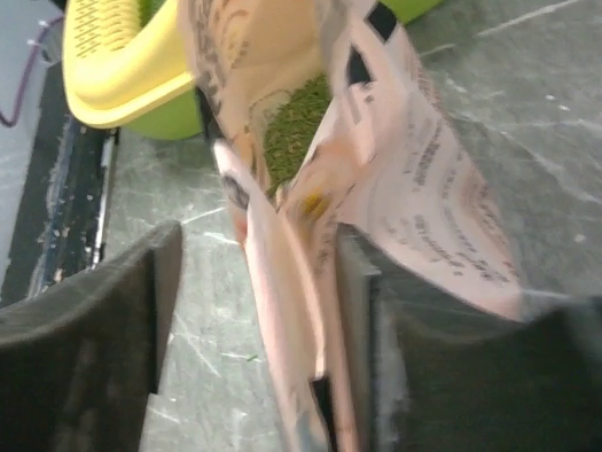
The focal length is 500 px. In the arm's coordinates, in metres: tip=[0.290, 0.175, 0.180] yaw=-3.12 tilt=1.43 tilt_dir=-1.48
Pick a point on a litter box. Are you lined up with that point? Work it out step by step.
Litter box: at (127, 79)
Spot straight below the gripper: (401, 350)
Gap right in the image: about -0.152 m
Gap up in the image: about 0.183 m
Image right, in the arm's axes = (cos(yaw), sin(yaw)) = (cos(-3.12), sin(-3.12)) = (-1.000, -0.022)
Image up, in the arm's axes = (-sin(yaw), cos(yaw)) = (0.022, -1.000)
Move = gap right * image right + gap up * image up = -0.152 * (-1.000, -0.022) + 0.183 * (0.022, -1.000) = (0.156, -0.180) m
Goal = tip + move = (0.290, 0.175) + (0.156, -0.180) = (0.446, -0.005) m
Distance to move = sqrt(0.156^2 + (-0.180)^2) = 0.238 m
Lined up (within 0.02 m)? 0.238 >= 0.02, so no
